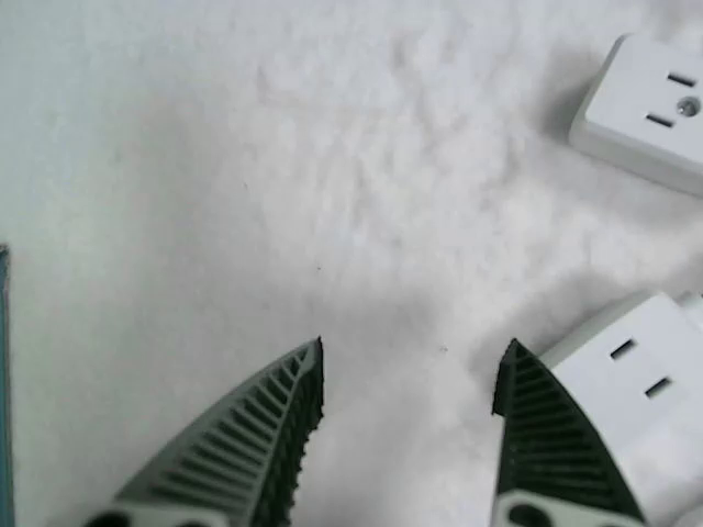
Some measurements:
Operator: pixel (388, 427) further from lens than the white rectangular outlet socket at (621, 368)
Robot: yes
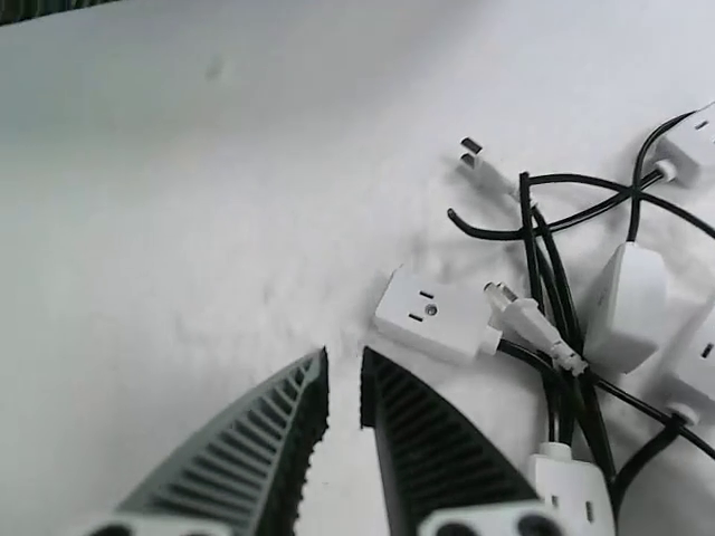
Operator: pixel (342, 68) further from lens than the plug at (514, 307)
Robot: yes
